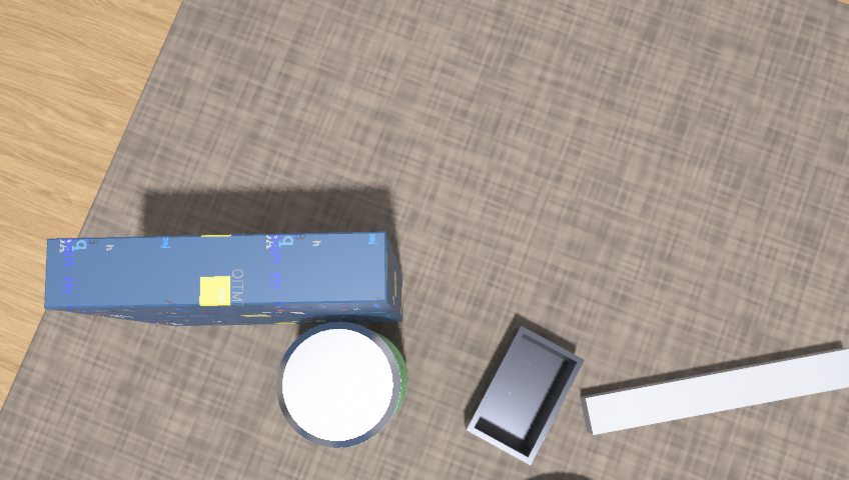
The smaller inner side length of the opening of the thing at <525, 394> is 3.8 cm.
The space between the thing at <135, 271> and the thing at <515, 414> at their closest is 6.8 cm.
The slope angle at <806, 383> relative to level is 0°.
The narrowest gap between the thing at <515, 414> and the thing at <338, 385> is 4.3 cm.
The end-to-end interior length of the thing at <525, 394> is 6.6 cm.
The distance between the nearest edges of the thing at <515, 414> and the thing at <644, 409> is 1.4 cm.
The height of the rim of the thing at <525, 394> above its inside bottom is 3.5 cm.
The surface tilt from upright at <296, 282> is 90°.
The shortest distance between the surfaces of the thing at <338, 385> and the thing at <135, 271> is 0.5 cm.
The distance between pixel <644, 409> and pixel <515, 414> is 8.2 cm.
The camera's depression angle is 82°.
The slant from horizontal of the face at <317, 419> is 0°.
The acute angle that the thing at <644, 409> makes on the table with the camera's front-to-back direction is 84°.
